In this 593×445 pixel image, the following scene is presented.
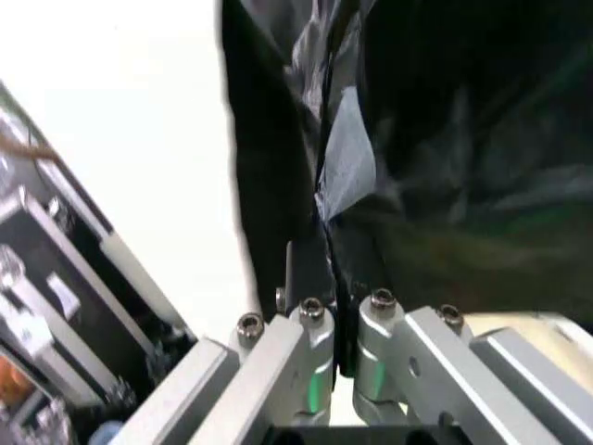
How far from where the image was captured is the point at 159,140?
57.0 centimetres

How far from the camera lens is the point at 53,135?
25.92 inches

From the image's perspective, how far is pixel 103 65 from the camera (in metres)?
0.536

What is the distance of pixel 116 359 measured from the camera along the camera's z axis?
3.541 feet

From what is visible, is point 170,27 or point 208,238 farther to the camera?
point 208,238

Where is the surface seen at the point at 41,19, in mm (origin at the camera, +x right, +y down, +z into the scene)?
(-449, -274, 535)

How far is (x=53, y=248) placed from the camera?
3.303 feet

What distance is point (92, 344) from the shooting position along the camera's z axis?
3.398ft

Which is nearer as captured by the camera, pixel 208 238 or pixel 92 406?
pixel 208 238

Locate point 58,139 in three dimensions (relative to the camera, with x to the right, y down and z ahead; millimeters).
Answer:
(-519, -142, 664)

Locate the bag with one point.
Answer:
(345, 168)

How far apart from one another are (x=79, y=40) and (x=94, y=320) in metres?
0.791

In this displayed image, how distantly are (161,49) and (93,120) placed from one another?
9.09 inches

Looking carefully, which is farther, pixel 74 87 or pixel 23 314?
pixel 23 314

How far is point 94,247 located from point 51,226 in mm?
194

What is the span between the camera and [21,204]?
973mm

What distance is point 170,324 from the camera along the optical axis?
122.4 centimetres

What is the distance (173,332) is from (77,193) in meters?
0.614
